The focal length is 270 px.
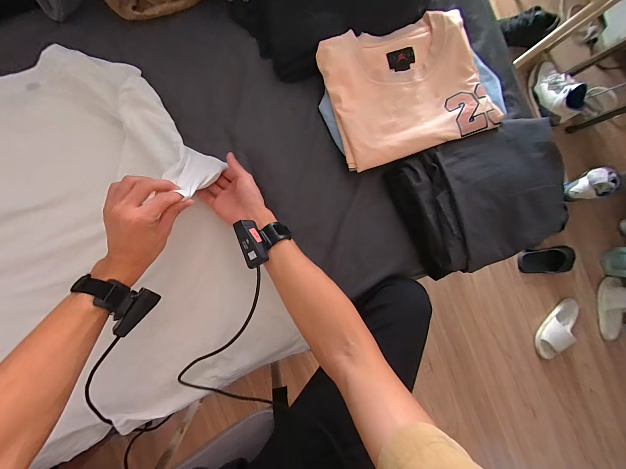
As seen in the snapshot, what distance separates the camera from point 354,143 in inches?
20.81

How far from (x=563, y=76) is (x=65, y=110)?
1.662 meters

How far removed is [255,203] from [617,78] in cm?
181.8

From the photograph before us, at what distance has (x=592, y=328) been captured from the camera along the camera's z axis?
1.165 m

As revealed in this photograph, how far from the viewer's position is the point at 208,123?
1.707 feet

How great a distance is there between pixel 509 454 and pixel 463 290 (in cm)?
64.7

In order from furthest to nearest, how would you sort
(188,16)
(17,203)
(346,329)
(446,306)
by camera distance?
1. (446,306)
2. (188,16)
3. (17,203)
4. (346,329)

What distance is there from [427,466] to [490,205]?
18.45 inches

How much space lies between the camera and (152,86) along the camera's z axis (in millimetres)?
490

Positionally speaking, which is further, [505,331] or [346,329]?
[505,331]

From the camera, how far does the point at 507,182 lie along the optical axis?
20.86 inches

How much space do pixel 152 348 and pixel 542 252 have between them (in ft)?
4.333

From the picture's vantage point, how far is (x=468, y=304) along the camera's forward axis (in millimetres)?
1061

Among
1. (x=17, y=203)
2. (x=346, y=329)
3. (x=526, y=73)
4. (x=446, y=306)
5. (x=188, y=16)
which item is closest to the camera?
(x=346, y=329)

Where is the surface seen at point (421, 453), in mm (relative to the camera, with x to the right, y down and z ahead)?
(93, 187, 232)

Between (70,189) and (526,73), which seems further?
(526,73)

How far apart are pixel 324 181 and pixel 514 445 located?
1297 mm

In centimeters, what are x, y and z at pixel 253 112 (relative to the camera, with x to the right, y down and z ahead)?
(-11.7, -24.0, 53.3)

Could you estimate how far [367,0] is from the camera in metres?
0.526

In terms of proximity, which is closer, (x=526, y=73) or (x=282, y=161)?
(x=282, y=161)

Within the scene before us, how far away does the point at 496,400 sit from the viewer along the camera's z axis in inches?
41.78

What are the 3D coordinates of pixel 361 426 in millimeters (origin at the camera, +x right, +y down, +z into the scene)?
(50, 199, 281)

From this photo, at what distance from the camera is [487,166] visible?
1.765 ft
